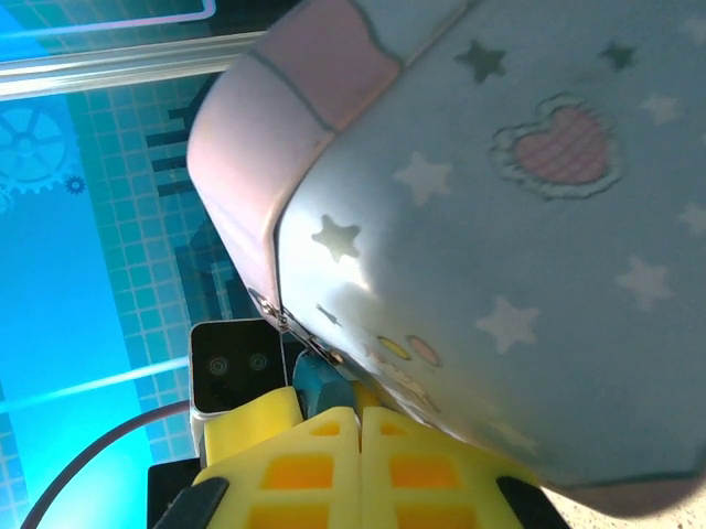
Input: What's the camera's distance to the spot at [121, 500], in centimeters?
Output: 70.5 centimeters
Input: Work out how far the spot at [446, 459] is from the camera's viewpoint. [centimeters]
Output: 7.0 centimeters
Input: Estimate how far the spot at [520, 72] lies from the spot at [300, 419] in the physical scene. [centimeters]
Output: 9.3 centimeters
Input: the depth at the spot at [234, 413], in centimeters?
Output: 12.1 centimeters
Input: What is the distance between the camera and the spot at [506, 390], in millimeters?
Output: 53 millimeters
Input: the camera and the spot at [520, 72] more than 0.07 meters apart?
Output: nope
